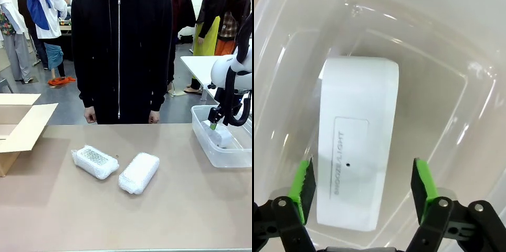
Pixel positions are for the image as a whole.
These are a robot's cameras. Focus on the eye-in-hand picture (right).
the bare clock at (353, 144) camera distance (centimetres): 15.1
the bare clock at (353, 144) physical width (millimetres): 47
